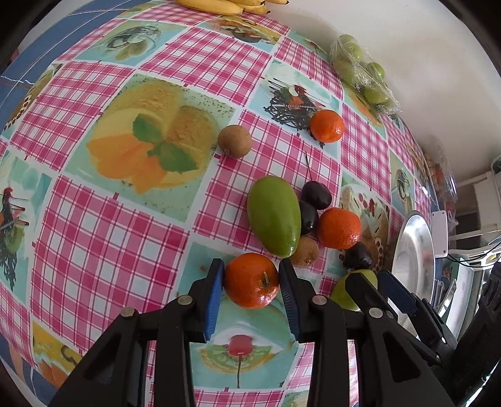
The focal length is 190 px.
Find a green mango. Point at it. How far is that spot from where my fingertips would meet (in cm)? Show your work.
Where the fingertips would meet: pixel (249, 265), depth ≈ 13.1 cm
Green mango: pixel (274, 212), depth ≈ 12.1 cm
Ahead = object depth - fingertip depth = 12.1 - 13.1 = -1.0 cm
Right of the fingertips ≈ 1.6 cm
Down from the fingertips ≈ -3.6 cm
Total distance = √(ahead² + right² + down²) = √((-1.0)² + 1.6² + (-3.6)²) = 4.1 cm
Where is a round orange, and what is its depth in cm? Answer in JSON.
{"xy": [251, 276], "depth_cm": 10.6}
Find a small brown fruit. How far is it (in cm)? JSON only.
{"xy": [234, 139], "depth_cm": 13.1}
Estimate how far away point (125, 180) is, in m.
0.117
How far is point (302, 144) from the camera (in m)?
0.183
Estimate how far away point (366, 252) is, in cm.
16.5
